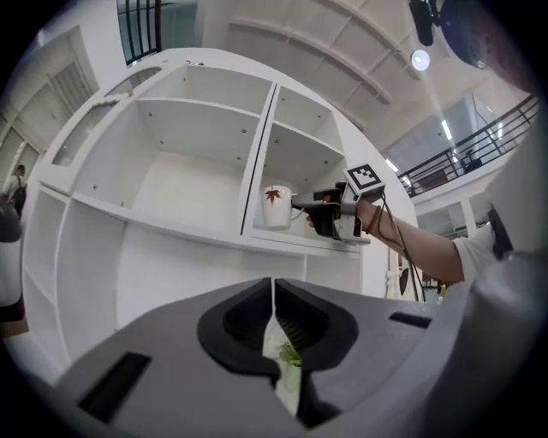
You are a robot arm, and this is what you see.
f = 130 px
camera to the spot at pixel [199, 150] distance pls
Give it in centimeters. 41.7 cm
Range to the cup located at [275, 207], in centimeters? 28.0 cm
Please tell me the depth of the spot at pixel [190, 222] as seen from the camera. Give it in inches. 15.7 in
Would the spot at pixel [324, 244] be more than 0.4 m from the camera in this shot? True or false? false
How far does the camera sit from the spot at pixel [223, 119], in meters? 0.295 m
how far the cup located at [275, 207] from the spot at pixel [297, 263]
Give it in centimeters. 30.3 cm
